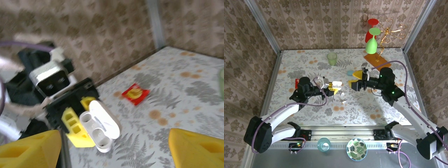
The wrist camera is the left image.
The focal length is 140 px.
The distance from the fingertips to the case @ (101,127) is 3.5 inches.
